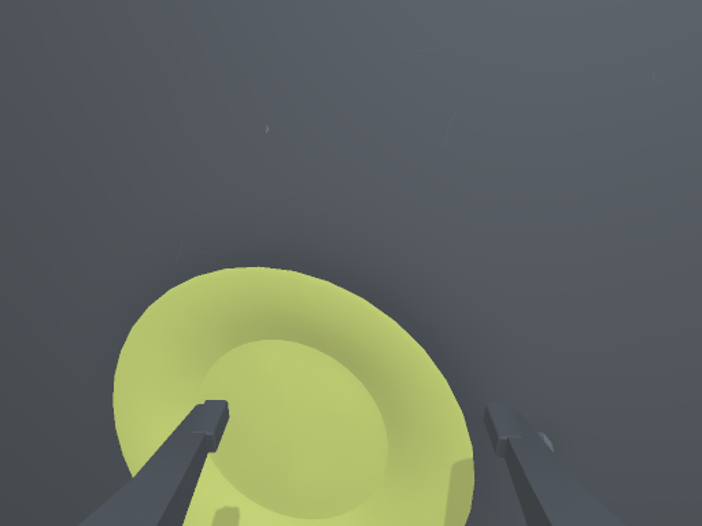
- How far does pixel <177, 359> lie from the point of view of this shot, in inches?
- It's 7.9 inches away.
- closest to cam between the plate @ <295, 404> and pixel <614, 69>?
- Pixel <614, 69>, by the look of it.
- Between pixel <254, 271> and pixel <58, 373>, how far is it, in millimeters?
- roughly 140 millimeters
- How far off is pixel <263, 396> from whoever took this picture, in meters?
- 0.203 meters or so.
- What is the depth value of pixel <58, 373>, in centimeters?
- Maybe 23.7 centimeters.
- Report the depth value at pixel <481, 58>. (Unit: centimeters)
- That's 15.1 centimeters.
